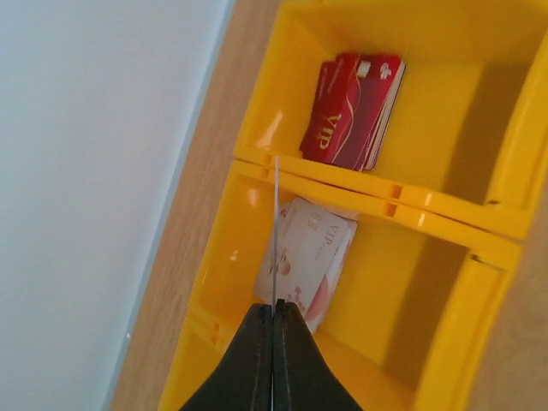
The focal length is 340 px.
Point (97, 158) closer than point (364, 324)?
no

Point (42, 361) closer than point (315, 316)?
no

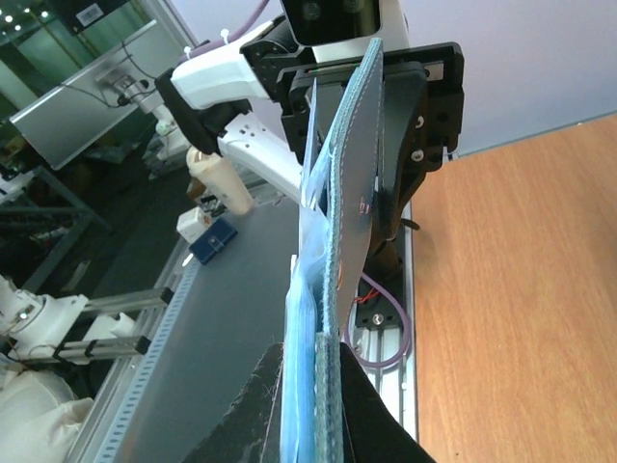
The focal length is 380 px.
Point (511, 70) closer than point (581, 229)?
no

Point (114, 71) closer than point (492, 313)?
no

